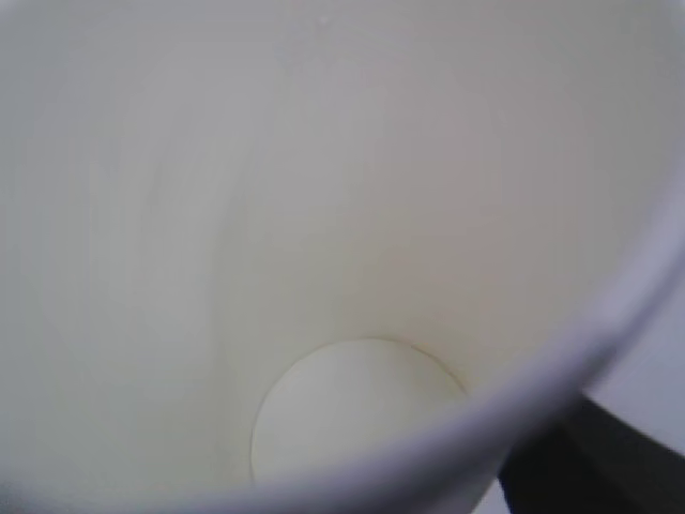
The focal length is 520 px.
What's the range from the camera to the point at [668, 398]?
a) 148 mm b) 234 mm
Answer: b
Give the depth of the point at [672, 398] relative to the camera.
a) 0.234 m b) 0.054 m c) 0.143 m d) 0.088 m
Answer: a
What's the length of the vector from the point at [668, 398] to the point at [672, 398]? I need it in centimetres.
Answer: 0.2 cm
